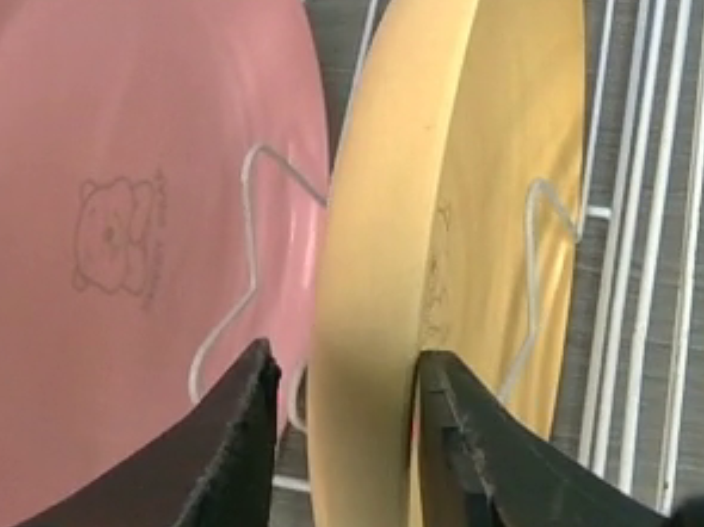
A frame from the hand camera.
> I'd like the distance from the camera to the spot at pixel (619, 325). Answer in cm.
It's roughly 32.6 centimeters from the lens.
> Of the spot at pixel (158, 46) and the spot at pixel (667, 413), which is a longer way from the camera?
The spot at pixel (667, 413) is the farther one.
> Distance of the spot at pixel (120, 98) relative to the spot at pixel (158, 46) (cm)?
About 2.0 centimeters.
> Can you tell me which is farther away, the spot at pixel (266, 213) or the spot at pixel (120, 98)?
The spot at pixel (266, 213) is further away.
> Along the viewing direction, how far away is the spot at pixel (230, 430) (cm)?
The depth is 10.5 centimeters.
